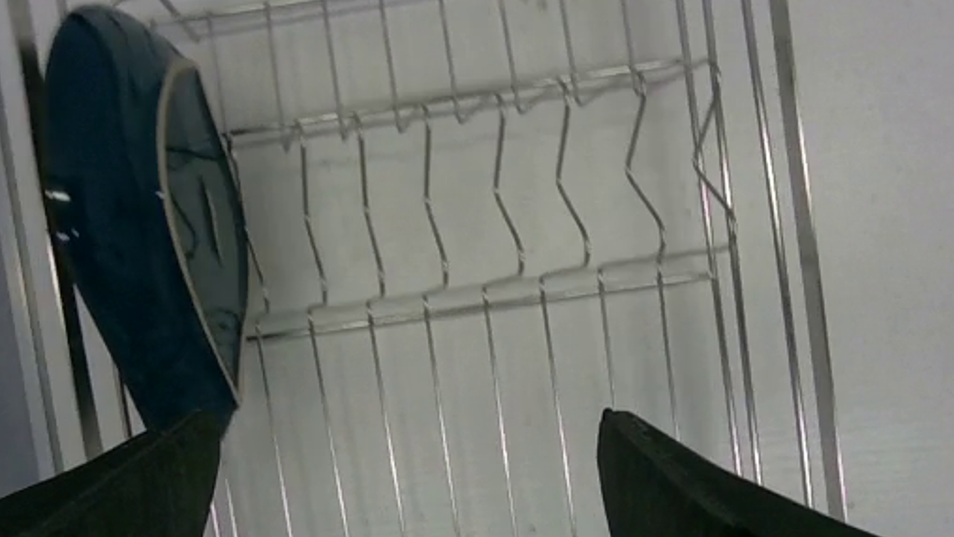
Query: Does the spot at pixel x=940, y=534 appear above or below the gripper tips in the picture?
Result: below
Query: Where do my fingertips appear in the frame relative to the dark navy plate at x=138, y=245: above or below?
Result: below
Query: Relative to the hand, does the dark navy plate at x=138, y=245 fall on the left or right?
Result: left
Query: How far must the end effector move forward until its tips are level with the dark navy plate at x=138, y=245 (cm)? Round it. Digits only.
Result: 12
